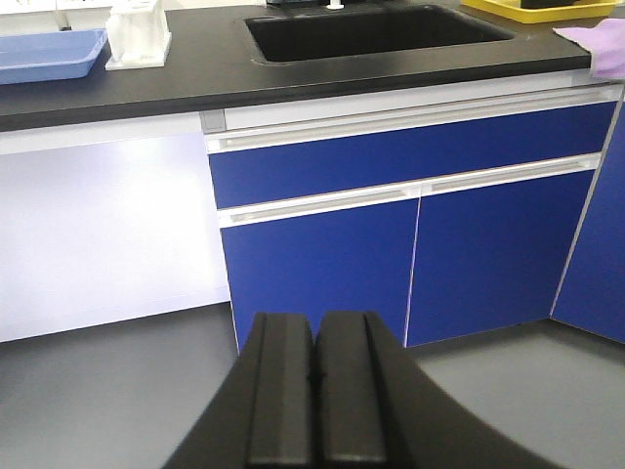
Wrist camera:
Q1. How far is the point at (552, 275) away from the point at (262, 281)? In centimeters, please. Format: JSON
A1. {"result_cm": 70.7}

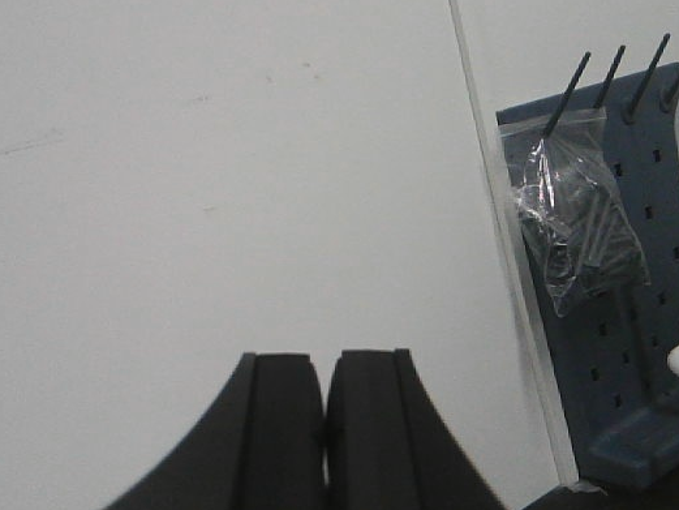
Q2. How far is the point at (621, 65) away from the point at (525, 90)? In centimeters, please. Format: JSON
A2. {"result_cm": 20.7}

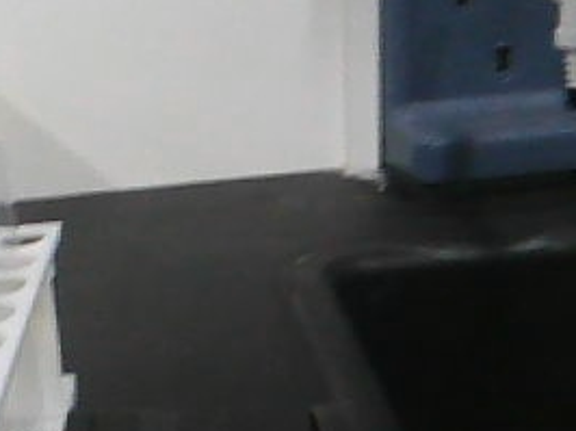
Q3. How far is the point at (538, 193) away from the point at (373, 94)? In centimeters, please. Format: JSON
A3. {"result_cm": 15.9}

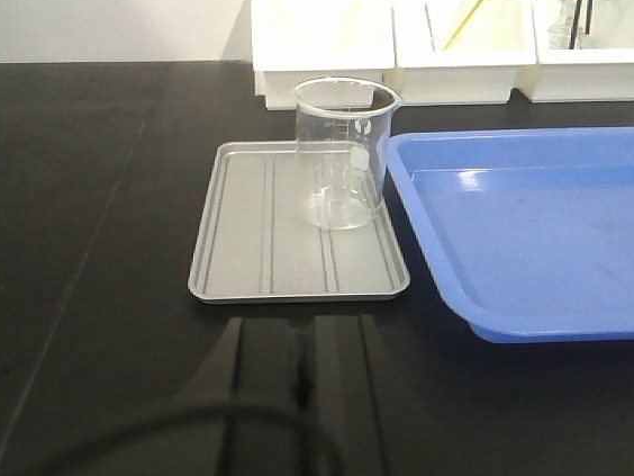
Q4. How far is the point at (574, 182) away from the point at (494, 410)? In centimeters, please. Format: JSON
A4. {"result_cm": 27.6}

